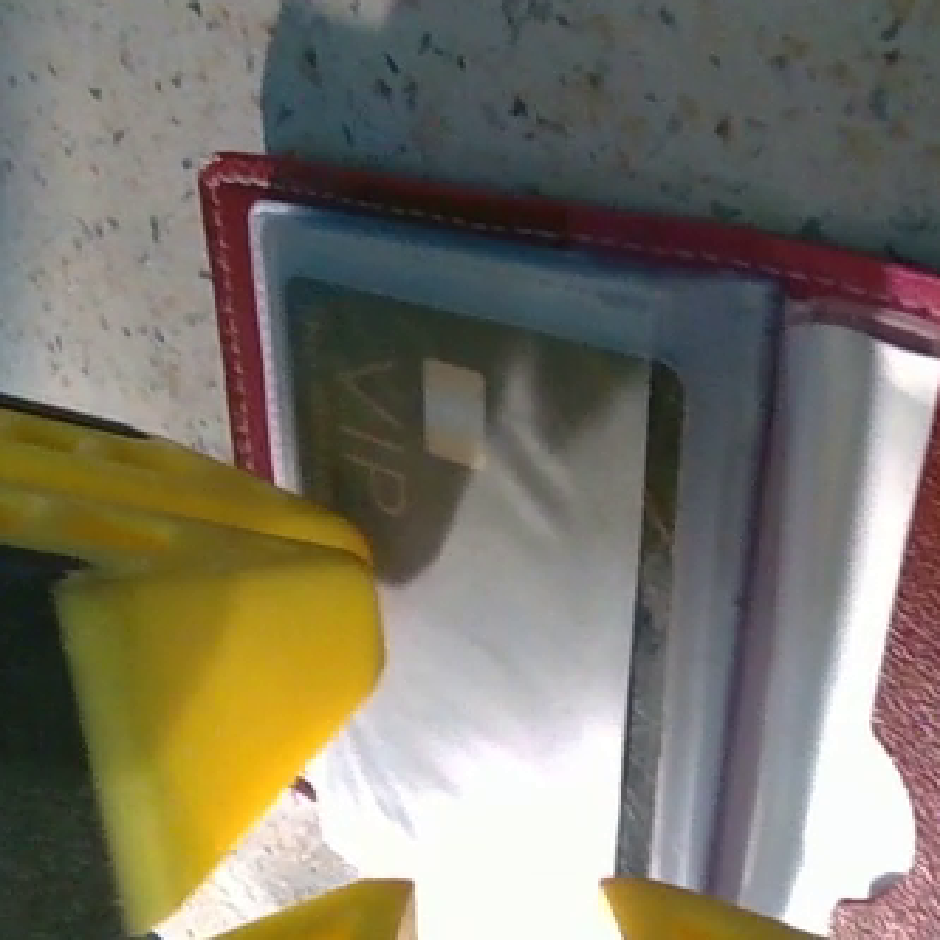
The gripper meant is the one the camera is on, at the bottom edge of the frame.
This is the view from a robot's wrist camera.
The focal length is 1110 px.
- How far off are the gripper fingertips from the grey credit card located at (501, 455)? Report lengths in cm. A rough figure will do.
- 5 centimeters.
